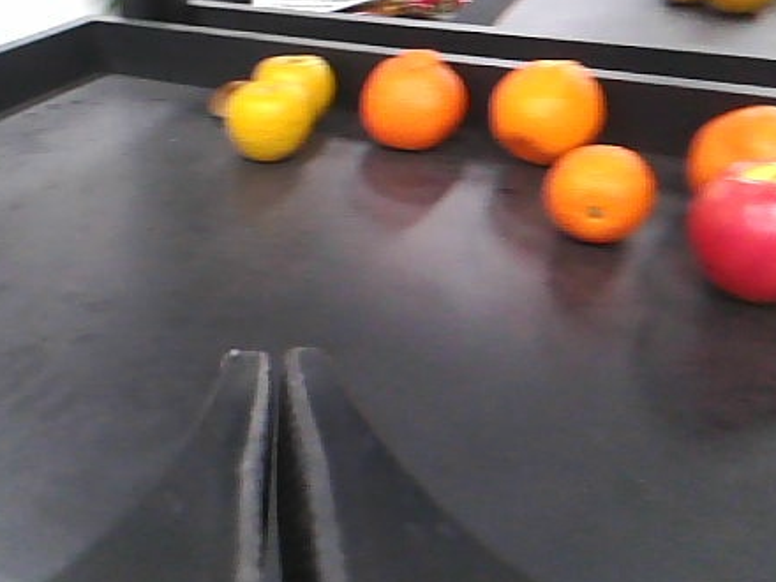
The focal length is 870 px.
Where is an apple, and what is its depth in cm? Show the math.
Pixel: (764, 217)
Edges: (762, 163), (762, 302)
Apparent span = 302 - 163 = 139 px
Physical span ≈ 9.4 cm
Depth = focal length * physical span / apparent span = 870 * 9.4 / 139 = 58.8 cm
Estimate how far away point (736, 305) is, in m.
0.601
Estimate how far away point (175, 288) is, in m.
0.654
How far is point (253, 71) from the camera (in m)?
1.031
